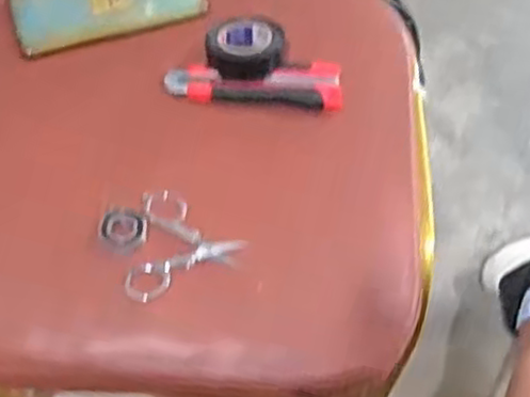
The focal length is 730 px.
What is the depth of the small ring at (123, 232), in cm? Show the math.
Edge pixels: (98, 229), (149, 229)
Actual size ~ 3.7 cm
Size in pixels = 149 - 98 = 51 px
Depth = focal length * actual size / size in pixels = 730 * 3.7 / 51 = 53.0 cm
